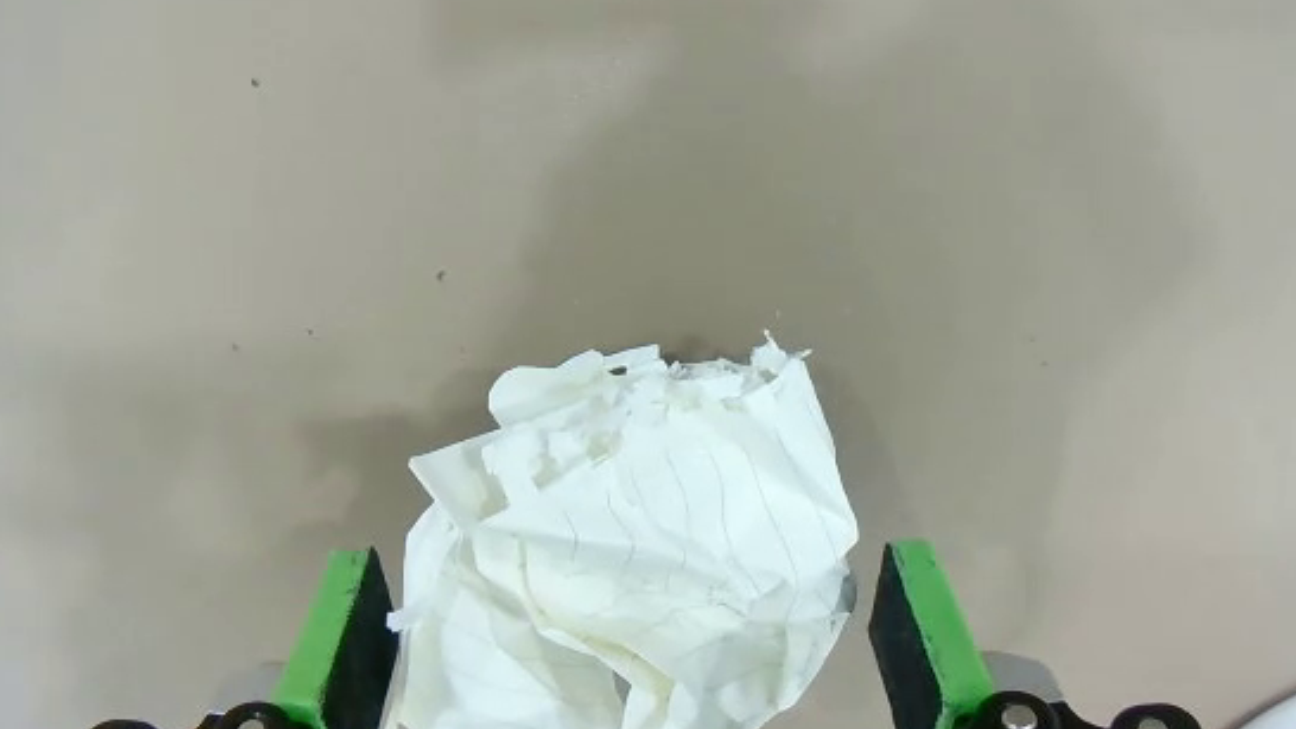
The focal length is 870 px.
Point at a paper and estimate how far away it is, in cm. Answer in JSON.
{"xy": [630, 590], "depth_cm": 11.6}
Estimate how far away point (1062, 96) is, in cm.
12.7
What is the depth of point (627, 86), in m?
0.12
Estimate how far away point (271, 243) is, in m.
0.13
